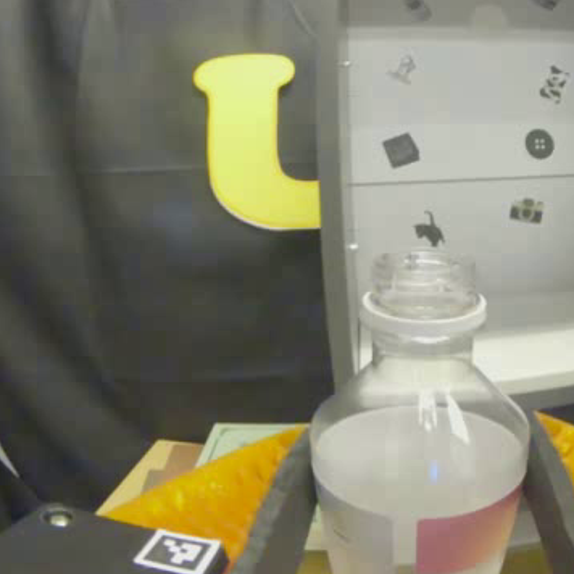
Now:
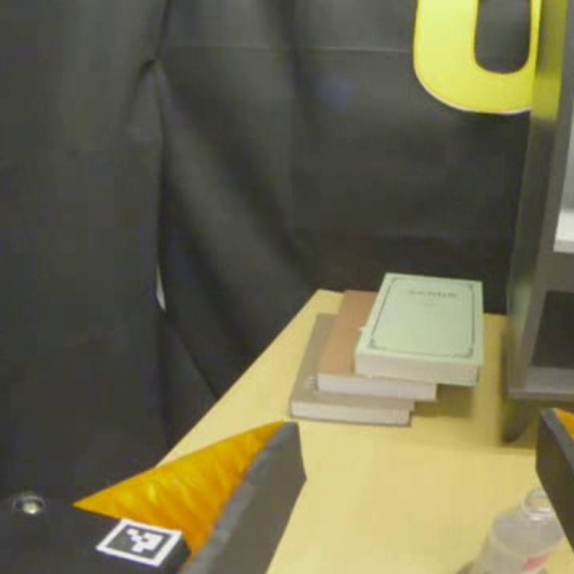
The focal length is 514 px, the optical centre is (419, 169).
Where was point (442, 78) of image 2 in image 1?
[242, 192]
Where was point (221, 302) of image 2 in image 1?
[56, 459]
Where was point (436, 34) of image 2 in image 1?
[231, 141]
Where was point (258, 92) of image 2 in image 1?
[45, 223]
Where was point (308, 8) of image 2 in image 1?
[88, 121]
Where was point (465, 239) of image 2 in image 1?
[303, 375]
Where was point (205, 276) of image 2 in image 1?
[34, 435]
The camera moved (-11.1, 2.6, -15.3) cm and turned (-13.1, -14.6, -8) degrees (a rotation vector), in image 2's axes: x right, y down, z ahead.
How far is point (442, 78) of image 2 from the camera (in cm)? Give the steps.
Match in image 1: (242, 192)
Lens distortion: too large to triangulate
Depth by eye ≈ 94.7 cm
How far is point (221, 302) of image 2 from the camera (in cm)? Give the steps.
Match in image 1: (56, 459)
Lens distortion: too large to triangulate
Depth by eye ≈ 105.7 cm
